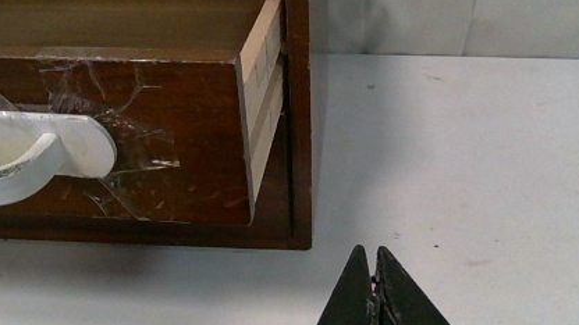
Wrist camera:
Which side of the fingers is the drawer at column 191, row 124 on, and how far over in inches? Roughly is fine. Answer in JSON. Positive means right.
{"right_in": -2}
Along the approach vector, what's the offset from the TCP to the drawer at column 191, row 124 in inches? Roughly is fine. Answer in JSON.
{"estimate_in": 4}
